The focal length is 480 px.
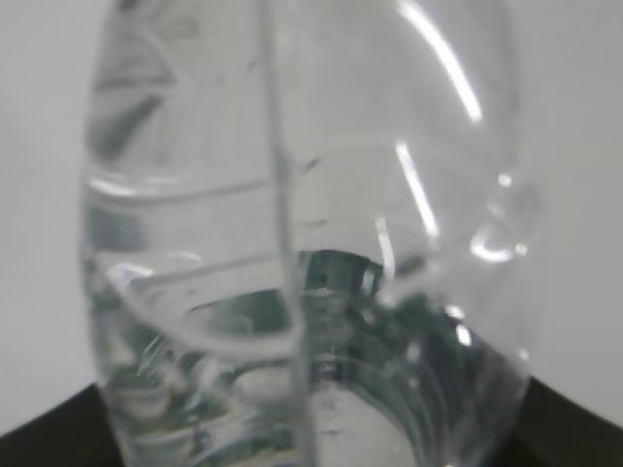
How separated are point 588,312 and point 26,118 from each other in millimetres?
425

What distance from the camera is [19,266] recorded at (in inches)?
14.06

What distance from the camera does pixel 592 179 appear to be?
30.8 centimetres

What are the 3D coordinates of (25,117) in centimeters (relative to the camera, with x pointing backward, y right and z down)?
(-37.8, -22.6, -7.8)

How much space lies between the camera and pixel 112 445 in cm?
6.3

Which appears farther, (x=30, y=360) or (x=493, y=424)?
(x=30, y=360)

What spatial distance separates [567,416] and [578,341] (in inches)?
10.29

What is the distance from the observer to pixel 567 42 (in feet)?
1.095

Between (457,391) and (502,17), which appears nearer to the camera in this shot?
(457,391)

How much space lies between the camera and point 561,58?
1.093ft

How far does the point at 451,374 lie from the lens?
0.090 meters

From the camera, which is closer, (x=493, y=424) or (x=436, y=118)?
(x=493, y=424)

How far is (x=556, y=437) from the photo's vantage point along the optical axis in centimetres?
6.4

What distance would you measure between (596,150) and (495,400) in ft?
0.945

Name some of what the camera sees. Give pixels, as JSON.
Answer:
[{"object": "bottle", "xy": [311, 254]}]

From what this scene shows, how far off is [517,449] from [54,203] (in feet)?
1.400

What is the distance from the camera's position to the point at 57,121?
425mm

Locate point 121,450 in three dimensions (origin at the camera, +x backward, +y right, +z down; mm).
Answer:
(-63, -25, 31)
